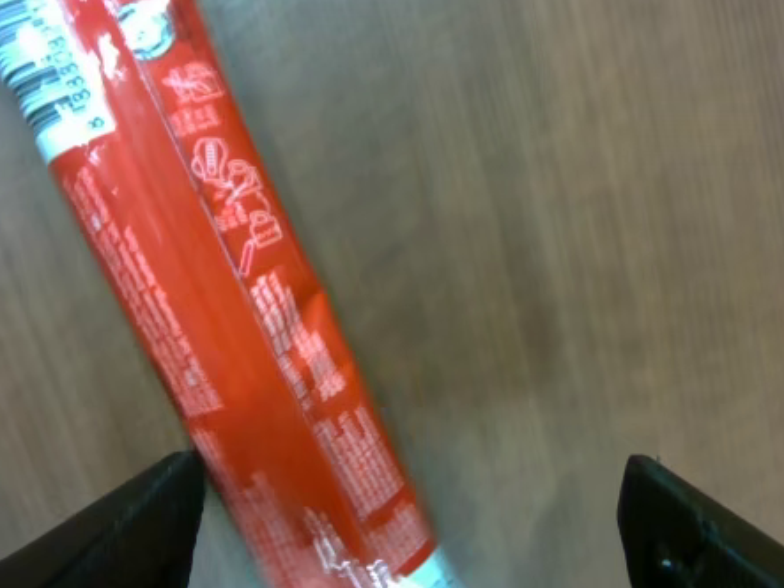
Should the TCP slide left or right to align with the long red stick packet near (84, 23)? left
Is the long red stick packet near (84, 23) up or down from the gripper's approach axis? up
